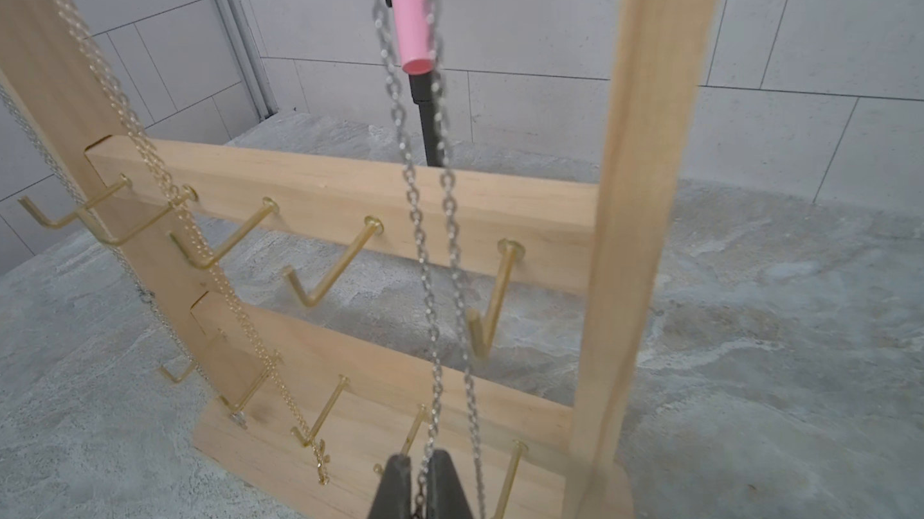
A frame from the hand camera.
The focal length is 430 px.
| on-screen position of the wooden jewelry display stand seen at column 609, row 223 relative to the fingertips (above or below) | above |
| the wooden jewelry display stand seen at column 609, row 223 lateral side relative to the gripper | right |
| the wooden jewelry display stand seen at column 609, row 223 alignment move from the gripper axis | right: 3cm, up: 5cm |
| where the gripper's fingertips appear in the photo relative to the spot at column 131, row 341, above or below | below |
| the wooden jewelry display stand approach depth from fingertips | 1cm |
